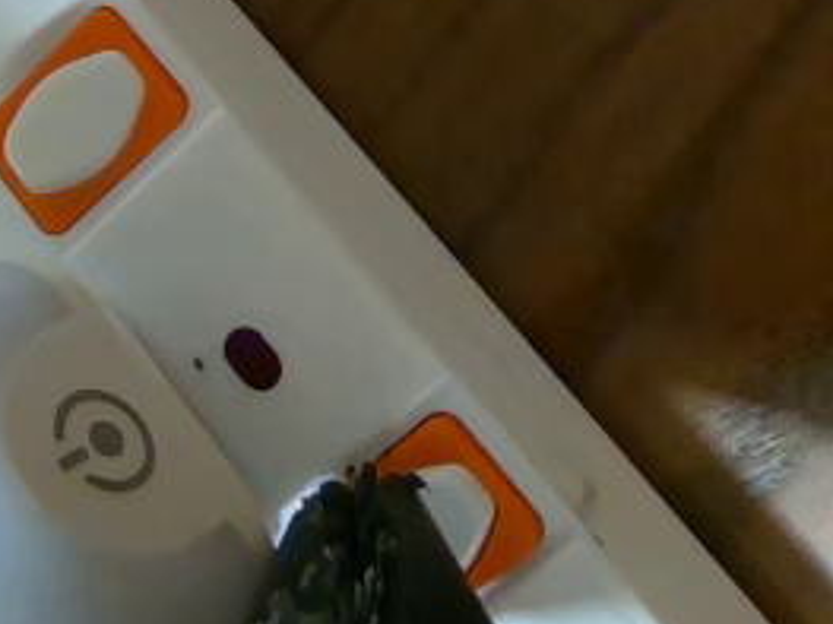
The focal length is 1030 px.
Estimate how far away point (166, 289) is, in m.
0.105
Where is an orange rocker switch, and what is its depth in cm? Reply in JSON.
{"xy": [93, 109], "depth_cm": 10.8}
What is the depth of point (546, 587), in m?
0.097
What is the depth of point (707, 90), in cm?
9.7
